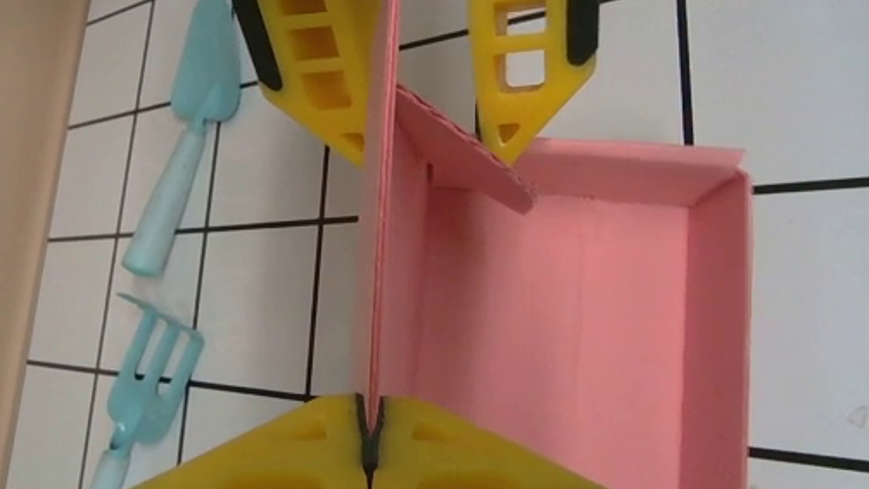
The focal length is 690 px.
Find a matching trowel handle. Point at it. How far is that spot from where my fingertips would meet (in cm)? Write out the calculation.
Where the fingertips would meet: pixel (371, 432), depth ≈ 9.4 cm
Matching trowel handle: pixel (147, 253), depth ≈ 44.7 cm
Forward = object depth - fingertip depth = 44.7 - 9.4 = 35.3 cm
Right of the fingertips ≈ -14.1 cm
Down from the fingertips ≈ 1.1 cm
Total distance = √(forward² + right² + down²) = √(35.3² + (-14.1)² + 1.1²) = 38.0 cm
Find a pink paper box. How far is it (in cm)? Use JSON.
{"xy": [558, 296], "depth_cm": 25.5}
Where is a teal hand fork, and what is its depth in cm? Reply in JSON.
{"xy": [144, 412], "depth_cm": 44.5}
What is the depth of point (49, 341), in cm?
53.9
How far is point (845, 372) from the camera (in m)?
0.240
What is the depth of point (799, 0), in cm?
27.7
